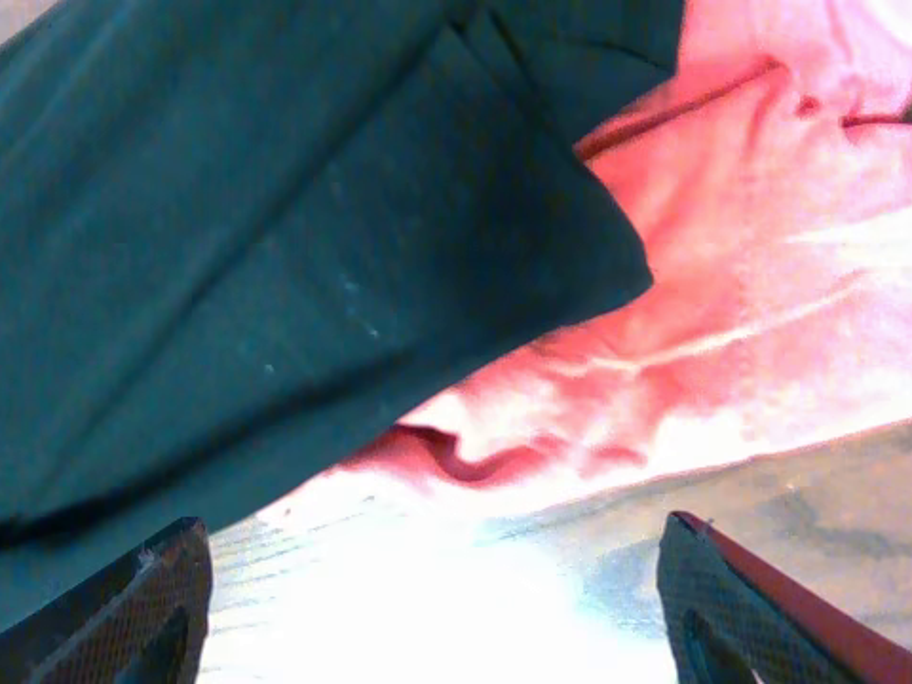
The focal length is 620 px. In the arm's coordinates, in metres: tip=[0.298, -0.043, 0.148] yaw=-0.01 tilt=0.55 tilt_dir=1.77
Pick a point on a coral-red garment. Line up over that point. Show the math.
Coral-red garment: pixel (838, 316)
Going straight down, the gripper lands at: (476, 469)
Gap right in the image ≈ 0.134 m
Gap up in the image ≈ 0.058 m
Image right, in the arm's axes = (cos(yaw), sin(yaw)) = (cos(-0.01), sin(-0.01)) = (1.000, -0.010)
Image up, in the arm's axes = (-sin(yaw), cos(yaw)) = (0.010, 1.000)
Move = gap right × image right + gap up × image up = 0.134 × (1.000, -0.010) + 0.058 × (0.010, 1.000) = (0.135, 0.057) m
Target = tip + move = (0.298, -0.043) + (0.135, 0.057) = (0.433, 0.014) m
Length of the move = √(0.135² + 0.057²) = 0.147 m
Lined up to begin with (within 0.02 m)? 0.147 ≥ 0.02, so no
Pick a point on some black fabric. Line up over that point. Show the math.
Black fabric: pixel (238, 211)
Going straight down, the gripper lands at: (476, 469)
Gap right in the image ≈ -0.092 m
Gap up in the image ≈ 0.098 m
Image right, in the arm's axes = (cos(yaw), sin(yaw)) = (cos(-0.01), sin(-0.01)) = (1.000, -0.010)
Image up, in the arm's axes = (-sin(yaw), cos(yaw)) = (0.010, 1.000)
Move = gap right × image right + gap up × image up = -0.092 × (1.000, -0.010) + 0.098 × (0.010, 1.000) = (-0.091, 0.099) m
Target = tip + move = (0.298, -0.043) + (-0.091, 0.099) = (0.207, 0.056) m
Length of the move = √((-0.091)² + 0.099²) = 0.134 m
Lined up to begin with (within 0.02 m)? 0.134 ≥ 0.02, so no
